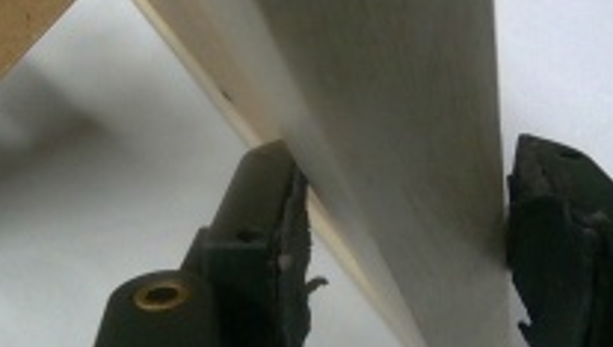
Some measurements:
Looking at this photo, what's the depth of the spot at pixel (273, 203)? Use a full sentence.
The picture puts the spot at pixel (273, 203) at a depth of 0.085 meters.
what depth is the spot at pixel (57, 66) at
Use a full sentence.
From the lens, the spot at pixel (57, 66) is about 0.281 meters away.
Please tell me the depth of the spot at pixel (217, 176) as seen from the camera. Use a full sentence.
The distance between the lens and the spot at pixel (217, 176) is 0.233 meters.
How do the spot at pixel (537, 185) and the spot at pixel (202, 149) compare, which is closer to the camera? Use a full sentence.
For the spot at pixel (537, 185) versus the spot at pixel (202, 149), closer to the camera is the spot at pixel (537, 185).
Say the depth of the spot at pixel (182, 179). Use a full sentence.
Along the camera's viewing axis, the spot at pixel (182, 179) is 0.235 meters out.
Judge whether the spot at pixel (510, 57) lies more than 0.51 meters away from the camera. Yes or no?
No.
